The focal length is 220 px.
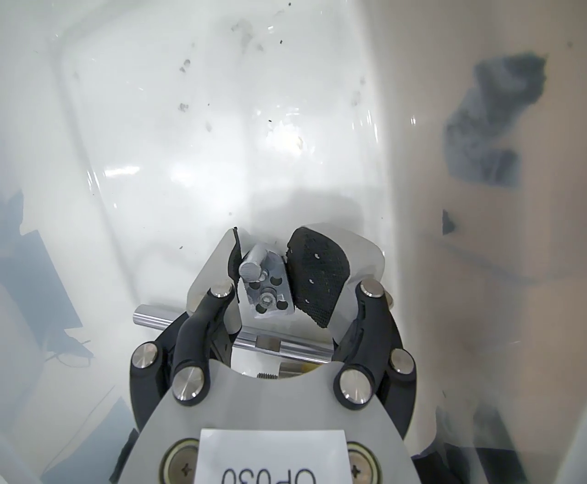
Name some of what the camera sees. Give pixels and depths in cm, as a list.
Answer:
- small grey metal block (270, 290): 11.3 cm
- polished steel rod (157, 320): 15.4 cm

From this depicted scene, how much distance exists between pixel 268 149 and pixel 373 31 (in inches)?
2.95

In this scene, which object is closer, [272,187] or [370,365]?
[370,365]

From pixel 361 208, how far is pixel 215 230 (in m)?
0.088

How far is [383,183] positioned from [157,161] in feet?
0.437

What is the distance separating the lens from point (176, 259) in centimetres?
14.4

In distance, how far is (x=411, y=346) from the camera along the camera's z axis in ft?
0.450

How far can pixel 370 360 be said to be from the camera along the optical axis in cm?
6.3

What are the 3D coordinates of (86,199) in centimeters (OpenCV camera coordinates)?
(-14.4, -1.8, 14.4)

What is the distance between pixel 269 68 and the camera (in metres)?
0.114

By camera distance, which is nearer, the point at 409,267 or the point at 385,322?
the point at 385,322

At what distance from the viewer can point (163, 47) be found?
11.7 cm

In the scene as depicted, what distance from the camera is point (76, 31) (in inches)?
4.66

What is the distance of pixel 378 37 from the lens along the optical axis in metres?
0.103

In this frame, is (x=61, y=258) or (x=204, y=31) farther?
(x=61, y=258)

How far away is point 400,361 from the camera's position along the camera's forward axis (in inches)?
2.66

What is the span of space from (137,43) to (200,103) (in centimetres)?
5.2

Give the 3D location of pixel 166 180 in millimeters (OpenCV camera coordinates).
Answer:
(-79, -28, 134)
